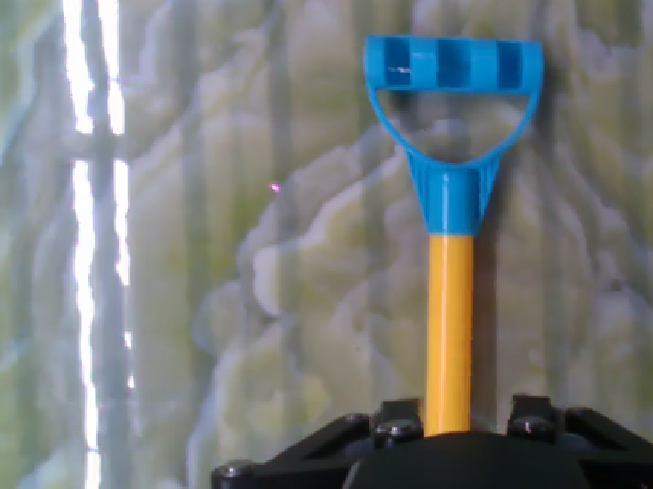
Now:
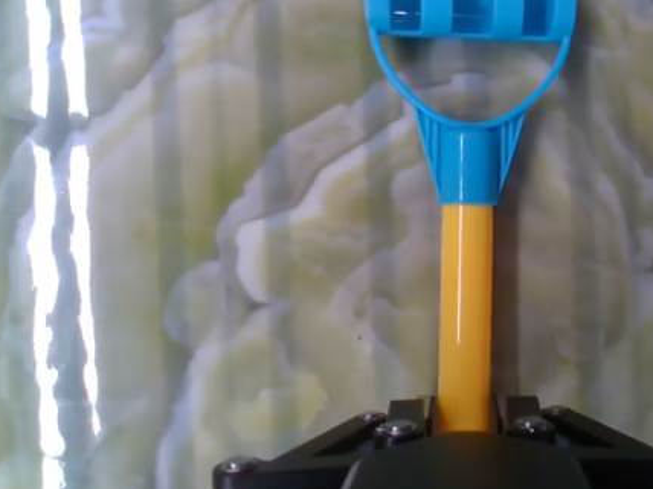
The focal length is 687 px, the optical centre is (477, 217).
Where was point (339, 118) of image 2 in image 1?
[340, 158]
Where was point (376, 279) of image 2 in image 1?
[372, 297]
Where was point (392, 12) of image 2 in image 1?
[387, 71]
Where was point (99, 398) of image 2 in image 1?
[140, 399]
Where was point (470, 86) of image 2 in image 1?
[451, 129]
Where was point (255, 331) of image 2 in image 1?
[270, 341]
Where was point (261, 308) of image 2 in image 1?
[275, 321]
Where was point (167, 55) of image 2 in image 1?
[193, 106]
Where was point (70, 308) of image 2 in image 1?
[114, 321]
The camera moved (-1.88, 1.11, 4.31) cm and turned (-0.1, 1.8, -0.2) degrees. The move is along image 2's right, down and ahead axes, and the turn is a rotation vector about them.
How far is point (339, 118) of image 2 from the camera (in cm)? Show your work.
In image 1: (340, 158)
Lens distortion: small
With the camera's turn undone = (340, 158) rotated by (0.1, -1.8, 0.2) degrees = (318, 156)
Parallax in y = 156 - 118 = 38 px
Pixels from centre = 156 - 217 = -61 px
Depth = (focal length * move down - pixels from centre * move ahead) / parallax = (687 * 1.11 - (-61) * 4.31) / 38 = (762.57 - (-262.91)) / 38 = 1025.48 / 38 = 27.0 cm
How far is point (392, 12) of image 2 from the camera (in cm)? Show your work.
In image 1: (387, 71)
Lens distortion: small
With the camera's turn undone = (387, 71) rotated by (0.1, -1.8, 0.2) degrees = (365, 69)
Parallax in y = 69 - 12 = 57 px
Pixels from centre = 69 - 217 = -148 px
Depth = (focal length * move down - pixels from centre * move ahead) / parallax = (687 * 1.11 - (-148) * 4.31) / 57 = (762.57 - (-637.88)) / 57 = 1400.45 / 57 = 24.6 cm
